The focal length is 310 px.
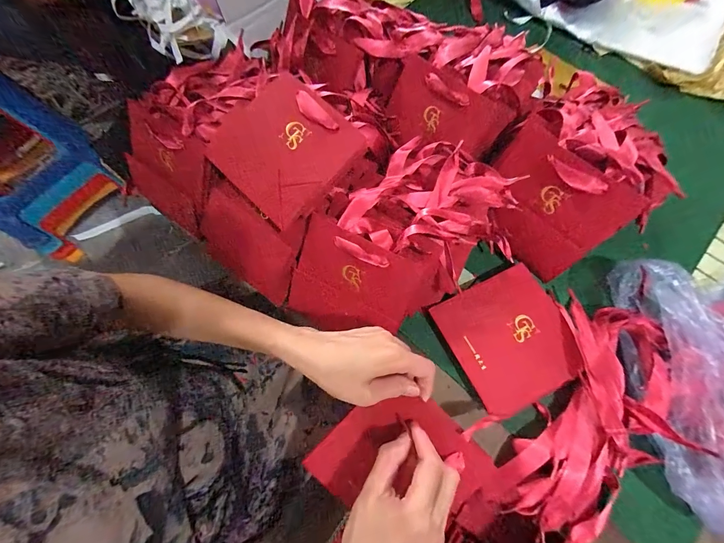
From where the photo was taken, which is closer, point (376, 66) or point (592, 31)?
point (376, 66)

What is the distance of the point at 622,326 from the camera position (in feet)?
1.163

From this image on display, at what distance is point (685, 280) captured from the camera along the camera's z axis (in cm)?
31.8

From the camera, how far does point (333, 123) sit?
1.146 feet

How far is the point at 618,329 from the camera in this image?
1.160ft

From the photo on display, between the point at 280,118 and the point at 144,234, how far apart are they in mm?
913

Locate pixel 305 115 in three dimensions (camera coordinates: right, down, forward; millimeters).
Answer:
(-64, -177, 350)

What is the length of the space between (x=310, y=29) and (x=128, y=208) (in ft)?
2.982

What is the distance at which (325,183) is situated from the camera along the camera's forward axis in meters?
0.357

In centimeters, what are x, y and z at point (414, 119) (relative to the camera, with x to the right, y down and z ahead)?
(7.2, -20.7, 42.0)

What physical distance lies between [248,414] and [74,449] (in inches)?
9.87

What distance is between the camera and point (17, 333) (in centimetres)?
23.3

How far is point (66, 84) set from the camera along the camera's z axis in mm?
660

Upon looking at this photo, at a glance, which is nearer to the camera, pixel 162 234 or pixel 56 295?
pixel 56 295

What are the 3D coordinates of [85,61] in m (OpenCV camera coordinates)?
(-0.523, -0.397, 0.584)

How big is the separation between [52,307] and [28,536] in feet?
0.520

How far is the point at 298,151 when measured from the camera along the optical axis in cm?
35.6

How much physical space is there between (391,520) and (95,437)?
0.823 feet

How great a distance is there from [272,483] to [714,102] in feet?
2.929

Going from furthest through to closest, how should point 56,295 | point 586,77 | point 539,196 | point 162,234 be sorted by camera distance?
point 162,234 > point 586,77 > point 539,196 > point 56,295

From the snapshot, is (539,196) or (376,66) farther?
(376,66)

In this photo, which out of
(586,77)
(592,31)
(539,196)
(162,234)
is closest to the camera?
(539,196)

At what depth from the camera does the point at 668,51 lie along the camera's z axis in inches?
21.18
